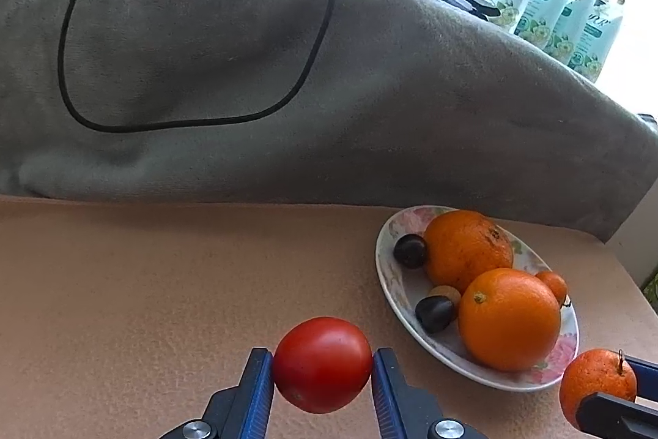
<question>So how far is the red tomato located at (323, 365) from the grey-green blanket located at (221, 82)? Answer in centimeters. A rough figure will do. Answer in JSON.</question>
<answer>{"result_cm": 19}</answer>
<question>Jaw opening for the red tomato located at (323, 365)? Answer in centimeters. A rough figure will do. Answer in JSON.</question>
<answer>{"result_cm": 3}</answer>
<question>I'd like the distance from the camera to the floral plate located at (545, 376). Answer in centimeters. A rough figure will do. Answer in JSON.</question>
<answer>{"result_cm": 21}</answer>
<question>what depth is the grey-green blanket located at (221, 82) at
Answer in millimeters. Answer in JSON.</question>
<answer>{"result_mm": 211}</answer>
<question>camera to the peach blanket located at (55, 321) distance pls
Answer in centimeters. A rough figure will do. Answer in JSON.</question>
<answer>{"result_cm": 18}</answer>
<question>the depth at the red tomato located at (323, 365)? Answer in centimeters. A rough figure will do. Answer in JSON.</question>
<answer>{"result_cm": 11}</answer>
